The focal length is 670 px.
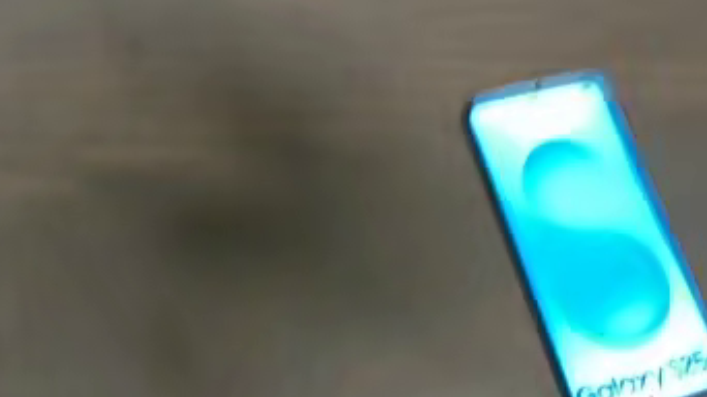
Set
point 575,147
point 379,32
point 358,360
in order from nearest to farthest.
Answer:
point 358,360 → point 575,147 → point 379,32

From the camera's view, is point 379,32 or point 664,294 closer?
point 664,294

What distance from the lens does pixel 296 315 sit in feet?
0.96

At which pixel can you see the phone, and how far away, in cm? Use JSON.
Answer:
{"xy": [598, 251], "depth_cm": 31.0}

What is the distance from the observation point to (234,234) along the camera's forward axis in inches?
11.91

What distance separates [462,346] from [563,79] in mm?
154

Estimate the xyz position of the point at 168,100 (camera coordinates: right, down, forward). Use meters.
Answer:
(-0.090, -0.047, 0.324)

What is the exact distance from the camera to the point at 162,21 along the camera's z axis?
1.119ft

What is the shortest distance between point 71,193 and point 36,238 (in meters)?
0.03

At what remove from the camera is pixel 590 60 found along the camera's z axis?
0.36 meters

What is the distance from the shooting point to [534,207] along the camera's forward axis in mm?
316

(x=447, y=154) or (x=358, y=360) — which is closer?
(x=358, y=360)

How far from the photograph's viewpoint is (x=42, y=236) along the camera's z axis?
0.958ft

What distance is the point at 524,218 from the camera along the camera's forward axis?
0.31 m

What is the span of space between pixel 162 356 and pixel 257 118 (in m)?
0.12

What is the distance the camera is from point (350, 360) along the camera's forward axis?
0.29 meters

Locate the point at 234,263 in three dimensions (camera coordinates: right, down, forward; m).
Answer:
(-0.053, 0.029, 0.298)

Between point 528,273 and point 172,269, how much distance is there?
0.521ft
